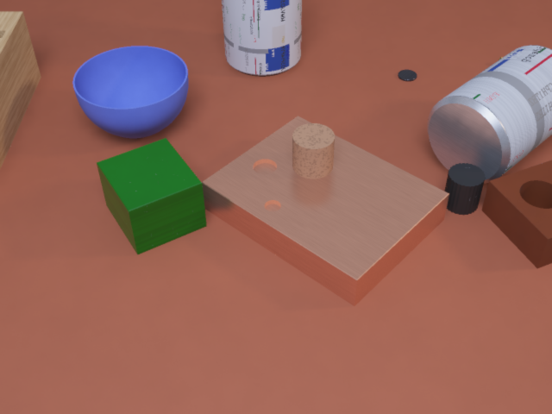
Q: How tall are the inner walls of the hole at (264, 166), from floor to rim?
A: ~0.4 cm
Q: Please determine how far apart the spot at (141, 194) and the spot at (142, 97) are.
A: ~17.3 cm
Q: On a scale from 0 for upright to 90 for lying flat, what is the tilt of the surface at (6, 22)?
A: ~90°
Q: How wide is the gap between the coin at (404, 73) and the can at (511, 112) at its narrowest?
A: ~7.9 cm
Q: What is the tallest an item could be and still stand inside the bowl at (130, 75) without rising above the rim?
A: ~4.7 cm
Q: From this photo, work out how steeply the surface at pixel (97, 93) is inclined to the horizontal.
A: ~60°
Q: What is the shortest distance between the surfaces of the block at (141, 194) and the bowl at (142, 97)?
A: ~3.6 cm
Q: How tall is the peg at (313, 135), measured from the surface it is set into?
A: ~2.8 cm
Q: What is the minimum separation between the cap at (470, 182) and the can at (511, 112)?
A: ~0.7 cm
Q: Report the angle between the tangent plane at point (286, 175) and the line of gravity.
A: ~90°
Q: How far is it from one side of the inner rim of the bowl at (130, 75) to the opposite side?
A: ~9.1 cm
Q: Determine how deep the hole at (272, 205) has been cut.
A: ~0.4 cm
